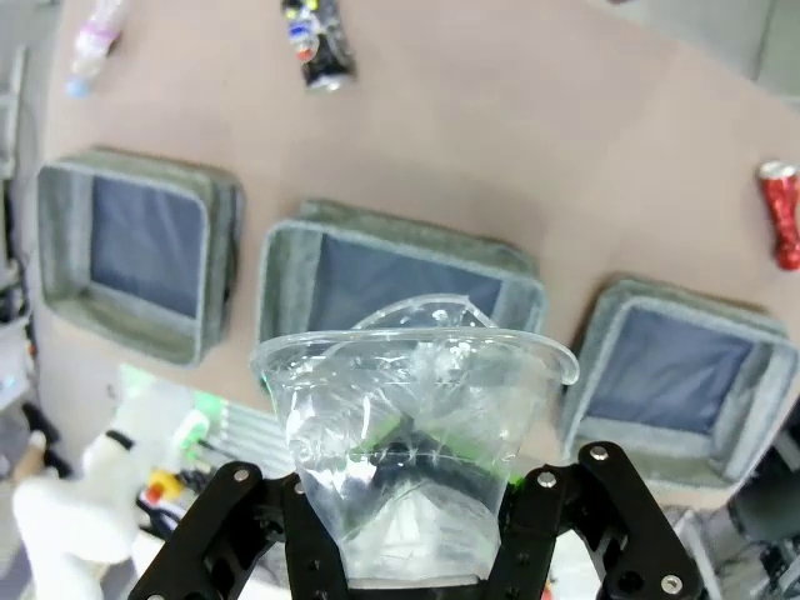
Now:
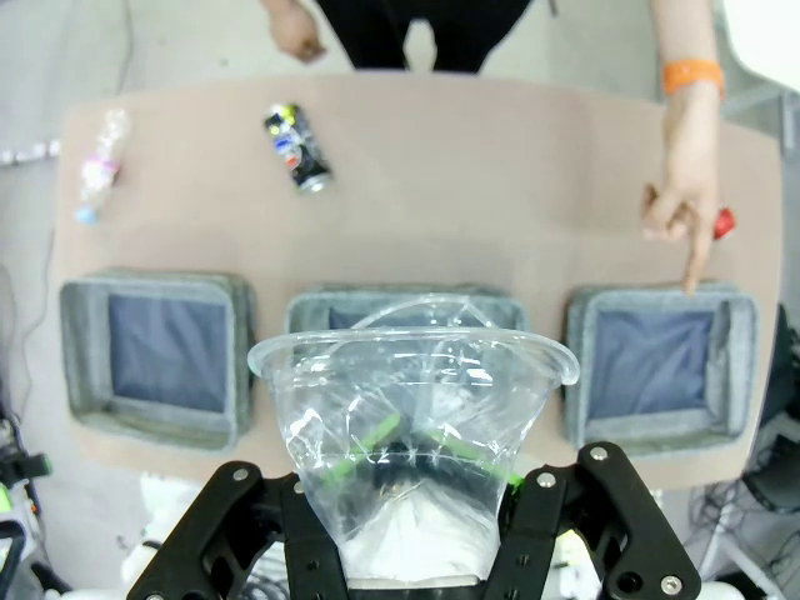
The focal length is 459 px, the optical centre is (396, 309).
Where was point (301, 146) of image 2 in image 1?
[321, 37]
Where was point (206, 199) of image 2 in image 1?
[206, 82]
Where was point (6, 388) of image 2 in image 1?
[17, 226]
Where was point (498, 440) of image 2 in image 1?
moved
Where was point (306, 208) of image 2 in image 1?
[316, 109]
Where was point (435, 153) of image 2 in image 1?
[486, 72]
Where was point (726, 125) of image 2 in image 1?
out of view
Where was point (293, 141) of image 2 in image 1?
[311, 30]
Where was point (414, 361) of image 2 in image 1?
moved
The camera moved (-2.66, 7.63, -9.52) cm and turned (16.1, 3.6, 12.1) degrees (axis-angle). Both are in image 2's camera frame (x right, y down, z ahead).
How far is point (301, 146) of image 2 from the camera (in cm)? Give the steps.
Same point in image 1: (321, 37)
Lens distortion: too large to triangulate
Estimated depth: about 53.8 cm
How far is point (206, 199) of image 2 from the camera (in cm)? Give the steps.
Same point in image 1: (206, 82)
Lens distortion: too large to triangulate
Estimated depth: about 58.5 cm
